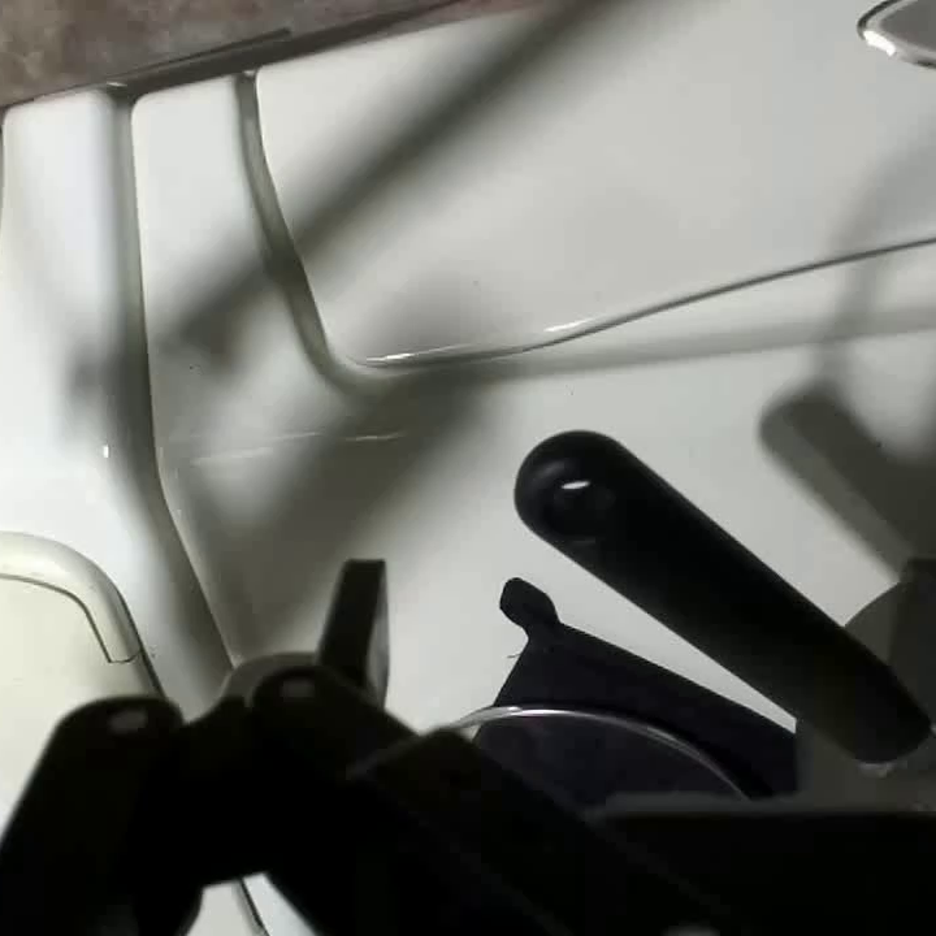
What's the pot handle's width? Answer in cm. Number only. 2.7
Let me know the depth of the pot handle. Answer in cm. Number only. 22.4
